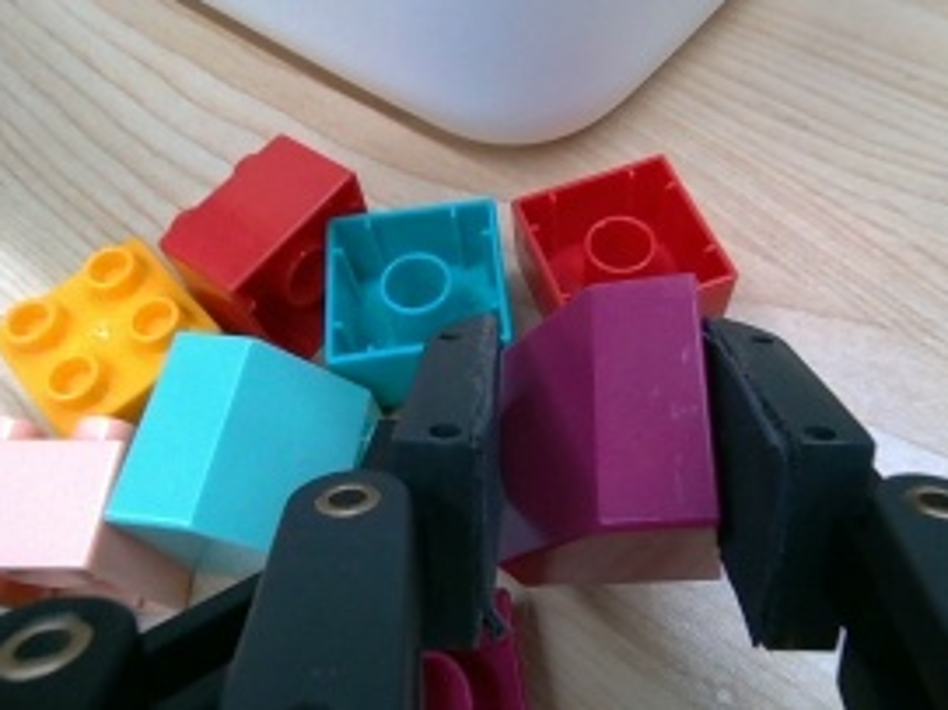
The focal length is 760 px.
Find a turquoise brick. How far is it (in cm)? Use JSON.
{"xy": [418, 292], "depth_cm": 14.2}
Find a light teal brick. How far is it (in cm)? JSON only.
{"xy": [236, 445], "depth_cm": 11.4}
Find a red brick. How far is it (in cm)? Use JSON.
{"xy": [624, 243], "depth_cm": 14.5}
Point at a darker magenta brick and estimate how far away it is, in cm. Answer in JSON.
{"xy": [474, 704], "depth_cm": 11.4}
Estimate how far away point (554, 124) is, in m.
0.163
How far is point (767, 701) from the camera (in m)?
0.121
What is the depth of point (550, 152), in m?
0.180
